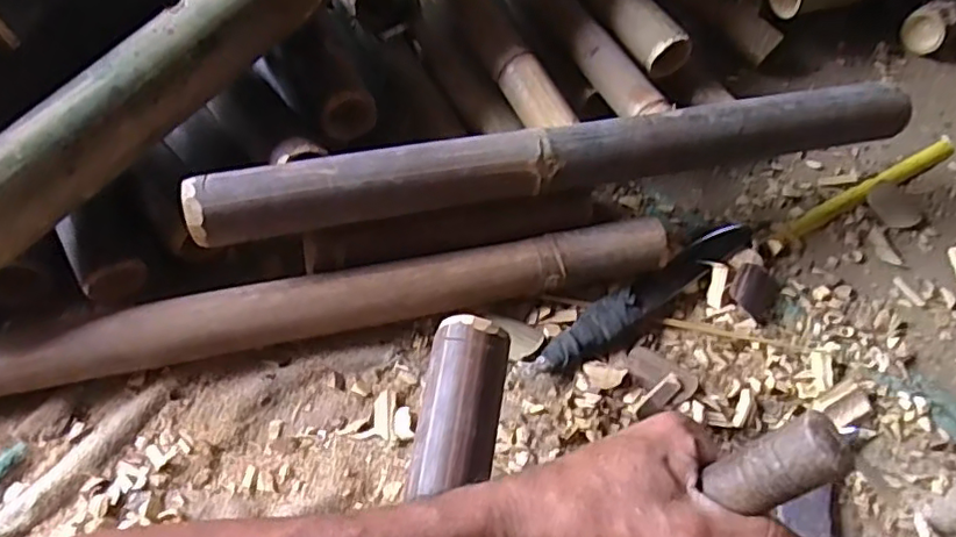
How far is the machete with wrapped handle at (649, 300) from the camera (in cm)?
62.5
